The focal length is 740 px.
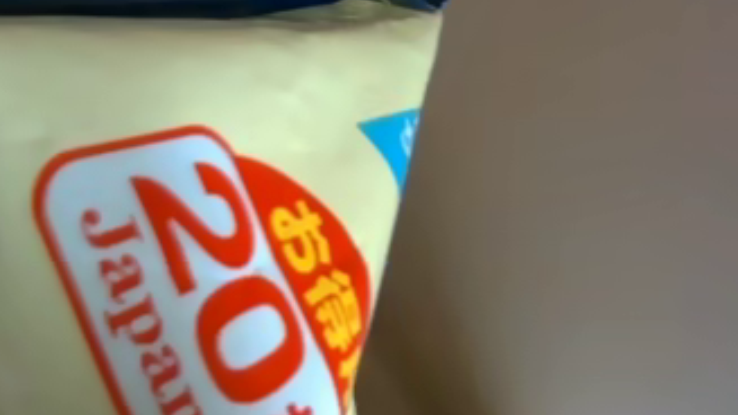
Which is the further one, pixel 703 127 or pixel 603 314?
pixel 603 314

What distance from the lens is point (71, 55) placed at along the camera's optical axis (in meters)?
0.071

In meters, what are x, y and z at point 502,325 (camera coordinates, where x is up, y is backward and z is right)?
(-0.136, -0.864, 0.147)

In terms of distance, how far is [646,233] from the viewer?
2.068ft

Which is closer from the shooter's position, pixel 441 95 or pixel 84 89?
pixel 84 89

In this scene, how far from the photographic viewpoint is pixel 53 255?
0.063 metres

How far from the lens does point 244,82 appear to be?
0.081 m

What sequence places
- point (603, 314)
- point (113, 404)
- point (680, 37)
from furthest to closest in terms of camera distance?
point (603, 314), point (680, 37), point (113, 404)

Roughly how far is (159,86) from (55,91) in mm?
11

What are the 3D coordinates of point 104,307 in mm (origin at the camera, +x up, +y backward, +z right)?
(-9, -64, -24)

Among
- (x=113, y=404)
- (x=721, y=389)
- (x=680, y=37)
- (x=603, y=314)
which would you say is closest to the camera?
(x=113, y=404)

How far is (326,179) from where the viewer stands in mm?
84

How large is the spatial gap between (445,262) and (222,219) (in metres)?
0.827

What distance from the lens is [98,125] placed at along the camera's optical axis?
69mm

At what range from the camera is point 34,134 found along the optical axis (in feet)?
0.215

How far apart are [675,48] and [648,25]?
0.024 m

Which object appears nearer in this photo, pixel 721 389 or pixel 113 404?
pixel 113 404

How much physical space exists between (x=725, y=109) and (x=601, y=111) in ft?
0.315

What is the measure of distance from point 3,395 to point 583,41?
575 millimetres

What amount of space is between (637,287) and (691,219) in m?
0.099

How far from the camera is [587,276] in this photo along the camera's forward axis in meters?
0.712

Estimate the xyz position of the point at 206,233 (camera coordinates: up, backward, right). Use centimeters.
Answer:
(-0.3, -7.1, -1.6)

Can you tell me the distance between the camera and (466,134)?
0.746 meters
